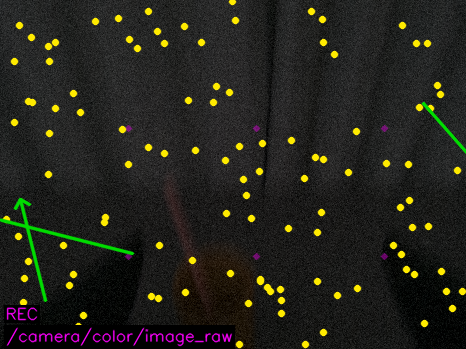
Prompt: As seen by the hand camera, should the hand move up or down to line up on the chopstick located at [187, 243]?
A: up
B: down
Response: B

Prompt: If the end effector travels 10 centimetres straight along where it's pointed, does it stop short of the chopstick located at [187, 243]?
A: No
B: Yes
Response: B

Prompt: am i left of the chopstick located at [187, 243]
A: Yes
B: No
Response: B

